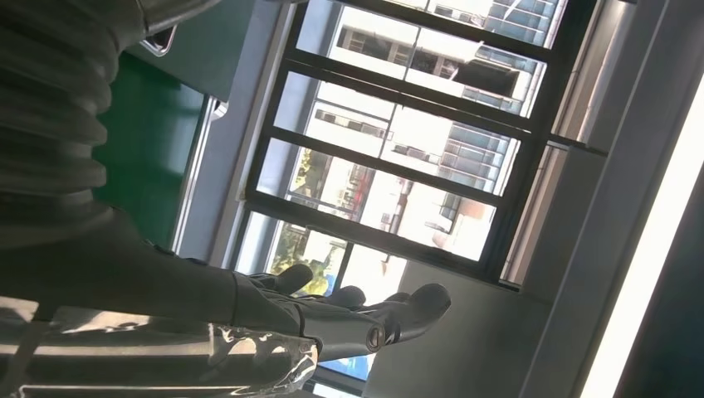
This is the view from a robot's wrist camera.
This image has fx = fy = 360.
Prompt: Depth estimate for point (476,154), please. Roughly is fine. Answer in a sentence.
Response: Seen from the camera, point (476,154) lies at a depth of 1.5 m.

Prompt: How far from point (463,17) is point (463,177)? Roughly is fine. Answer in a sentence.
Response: The Euclidean distance from point (463,177) to point (463,17) measures 0.7 m.

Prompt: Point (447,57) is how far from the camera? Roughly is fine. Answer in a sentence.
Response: The z-distance from the camera to point (447,57) is 1.5 m.

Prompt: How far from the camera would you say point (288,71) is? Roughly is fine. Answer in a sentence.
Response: The camera sees point (288,71) at a depth of 1.6 m.

